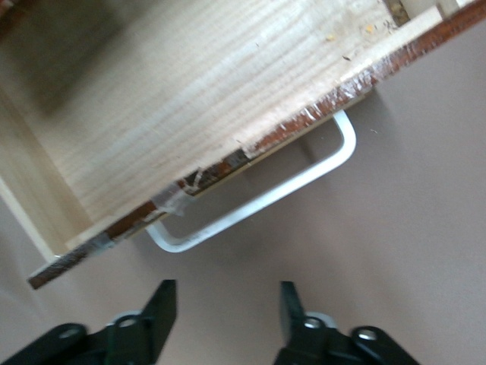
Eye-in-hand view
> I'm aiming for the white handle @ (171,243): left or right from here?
left
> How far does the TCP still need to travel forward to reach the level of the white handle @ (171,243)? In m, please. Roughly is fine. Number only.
0.06
